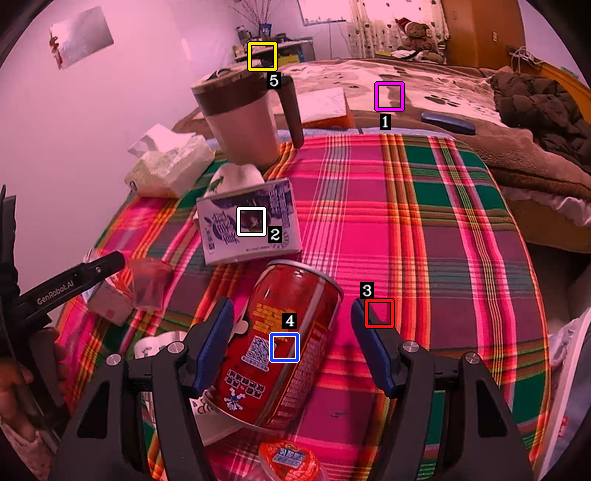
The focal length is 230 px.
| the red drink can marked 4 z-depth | 9.3 centimetres |
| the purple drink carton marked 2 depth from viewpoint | 15.0 centimetres |
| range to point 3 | 13.4 centimetres |
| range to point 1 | 55.0 centimetres |
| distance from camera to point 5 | 168.1 centimetres |
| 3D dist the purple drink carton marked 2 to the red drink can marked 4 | 8.7 centimetres |
